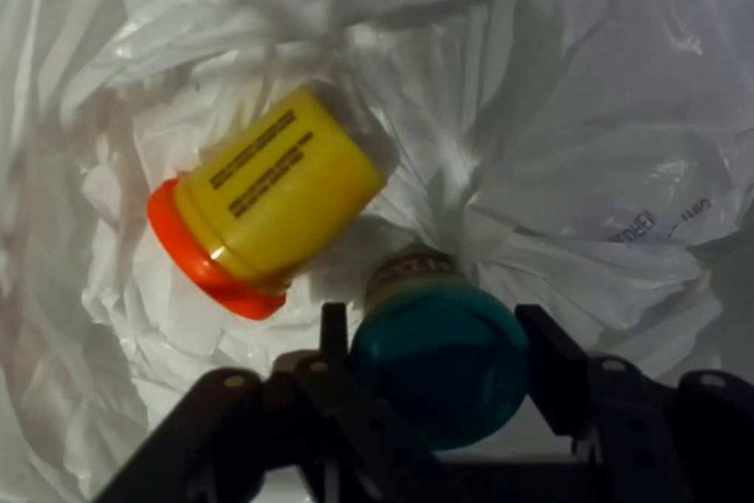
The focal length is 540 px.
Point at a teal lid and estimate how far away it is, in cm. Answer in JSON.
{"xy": [438, 355], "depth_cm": 14.6}
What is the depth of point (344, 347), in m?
0.14
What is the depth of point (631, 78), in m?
0.16
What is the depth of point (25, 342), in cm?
16.1
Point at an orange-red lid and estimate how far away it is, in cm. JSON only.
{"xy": [250, 304], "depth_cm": 15.1}
